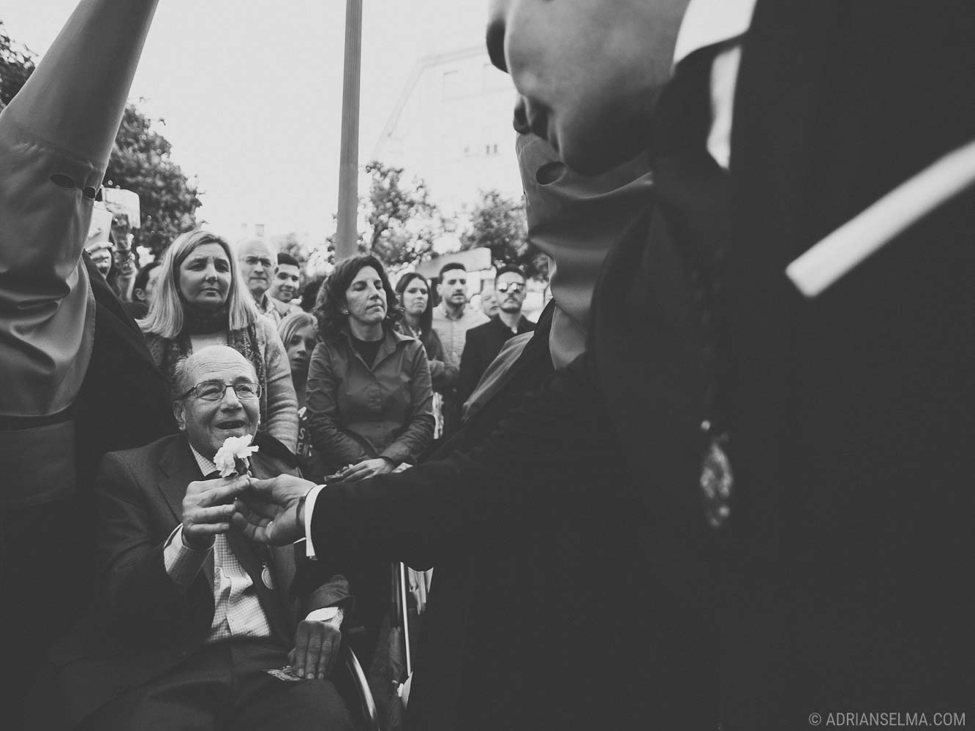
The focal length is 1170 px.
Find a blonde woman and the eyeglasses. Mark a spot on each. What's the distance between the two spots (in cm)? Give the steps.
Blonde woman: pixel (219, 322), depth ~ 254.3 cm
Eyeglasses: pixel (219, 390), depth ~ 200.7 cm
Difference across the image ~ 16.8 cm
Depth difference = 254.3 - 200.7 = 53.6 cm
Distance = sqrt(difference across the image**2 + depth difference**2) = sqrt(16.8**2 + 53.6**2) = 56.2 cm
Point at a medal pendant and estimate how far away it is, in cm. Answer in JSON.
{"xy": [716, 482], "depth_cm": 96.9}
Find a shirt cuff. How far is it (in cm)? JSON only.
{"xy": [309, 520], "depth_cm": 136.6}
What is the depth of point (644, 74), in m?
1.039
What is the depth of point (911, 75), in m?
0.911
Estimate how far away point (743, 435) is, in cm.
95.3
